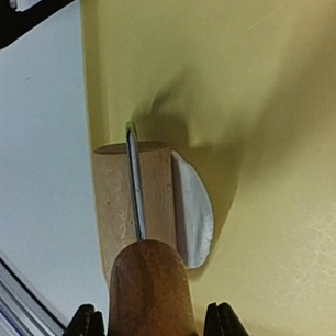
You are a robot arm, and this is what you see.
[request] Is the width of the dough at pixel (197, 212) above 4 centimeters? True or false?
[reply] False
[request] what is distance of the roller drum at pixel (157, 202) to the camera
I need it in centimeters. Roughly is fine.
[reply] 18 centimeters
